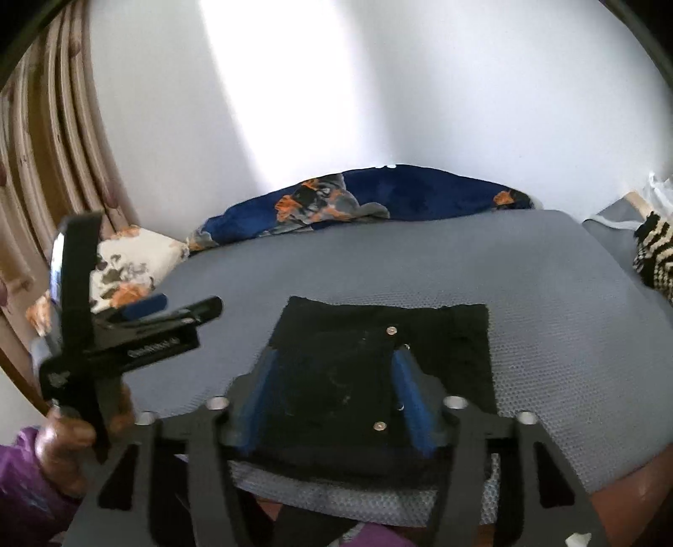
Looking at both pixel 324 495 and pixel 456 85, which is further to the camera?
pixel 456 85

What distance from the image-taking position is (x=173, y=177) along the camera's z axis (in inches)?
30.26

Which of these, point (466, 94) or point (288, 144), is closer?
point (466, 94)

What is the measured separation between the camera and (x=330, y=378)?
0.811ft

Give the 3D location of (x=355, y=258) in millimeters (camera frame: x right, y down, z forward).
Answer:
(41, -50, 492)

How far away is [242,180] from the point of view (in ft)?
2.389

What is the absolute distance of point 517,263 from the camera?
35.7 cm

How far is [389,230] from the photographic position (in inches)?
21.67

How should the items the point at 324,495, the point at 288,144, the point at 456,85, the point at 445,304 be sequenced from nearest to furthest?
1. the point at 324,495
2. the point at 445,304
3. the point at 456,85
4. the point at 288,144

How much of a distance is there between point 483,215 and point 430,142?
219mm

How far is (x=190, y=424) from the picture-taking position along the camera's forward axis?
0.215 ft

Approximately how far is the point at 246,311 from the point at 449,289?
0.340 m

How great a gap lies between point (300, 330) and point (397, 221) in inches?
14.91

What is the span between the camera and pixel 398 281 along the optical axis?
405mm

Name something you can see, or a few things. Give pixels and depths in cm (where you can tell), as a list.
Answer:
- curtain (54, 168)
- grey mattress (547, 328): 24.3 cm
- folded black pants (378, 357): 24.6 cm

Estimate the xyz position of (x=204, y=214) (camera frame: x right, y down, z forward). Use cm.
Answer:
(-47.5, -25.9, 84.0)

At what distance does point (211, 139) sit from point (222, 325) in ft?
1.982

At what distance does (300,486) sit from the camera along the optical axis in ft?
0.606
